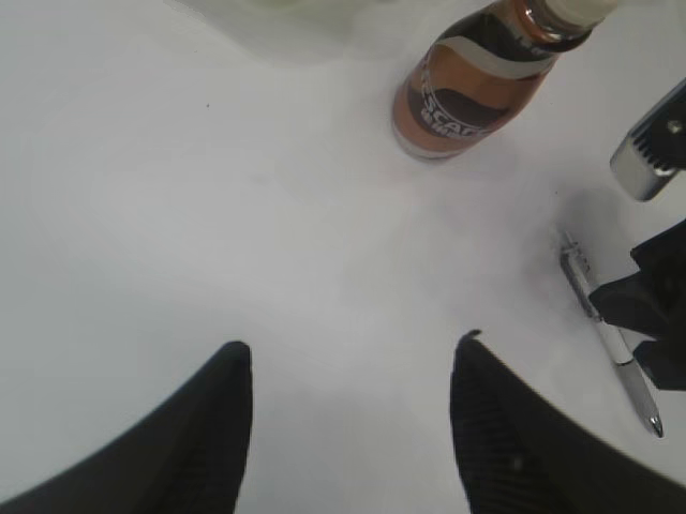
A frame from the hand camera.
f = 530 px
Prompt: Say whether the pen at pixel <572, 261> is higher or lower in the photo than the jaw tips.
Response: Higher.

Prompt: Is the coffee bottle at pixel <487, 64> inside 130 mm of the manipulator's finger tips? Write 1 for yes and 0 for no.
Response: 0

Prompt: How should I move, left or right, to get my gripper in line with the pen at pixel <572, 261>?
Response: Right.

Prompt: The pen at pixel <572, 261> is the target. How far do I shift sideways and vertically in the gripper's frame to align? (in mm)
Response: Right: 146 mm, then down: 65 mm.

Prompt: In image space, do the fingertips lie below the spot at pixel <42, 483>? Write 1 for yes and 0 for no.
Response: 0.

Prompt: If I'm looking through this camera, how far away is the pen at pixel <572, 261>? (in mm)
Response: Approximately 346 mm.

